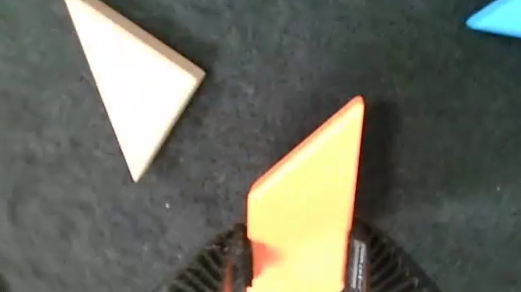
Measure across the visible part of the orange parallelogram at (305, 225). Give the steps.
Physical size ≈ 2.8 cm
Endpoints: (247, 219), (350, 230)
Size in pixels = √((350 - 247)² + (230 - 219)²) = 104 px
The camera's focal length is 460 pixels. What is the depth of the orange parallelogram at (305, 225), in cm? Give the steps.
Depth = focal length × physical size / size in pixels = 460 × 2.8 / 104 = 12.4 cm
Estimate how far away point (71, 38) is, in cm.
11.9
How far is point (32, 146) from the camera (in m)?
0.133
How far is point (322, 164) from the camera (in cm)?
11.4
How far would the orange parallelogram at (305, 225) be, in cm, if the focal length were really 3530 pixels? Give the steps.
Depth = focal length × physical size / size in pixels = 3530 × 2.8 / 104 = 95.0 cm
